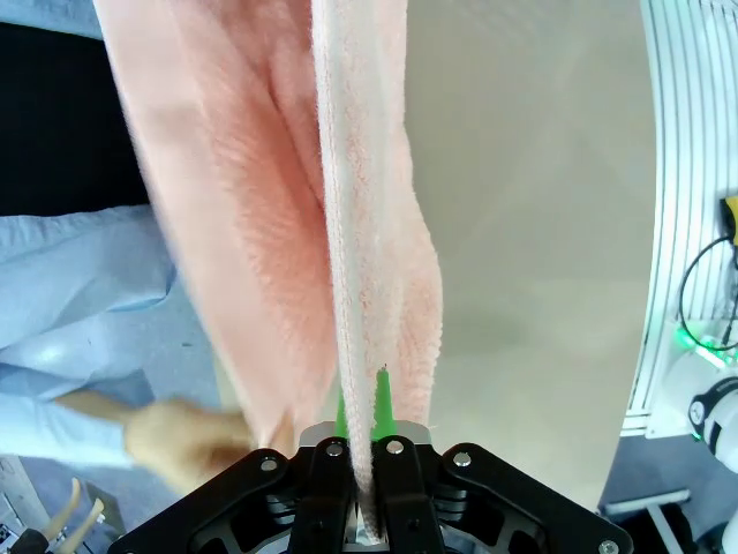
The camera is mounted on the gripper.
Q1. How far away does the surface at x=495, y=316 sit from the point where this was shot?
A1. 495 millimeters.

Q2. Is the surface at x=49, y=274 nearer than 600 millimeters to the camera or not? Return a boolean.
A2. True

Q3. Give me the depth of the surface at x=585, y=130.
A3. 422 millimeters.

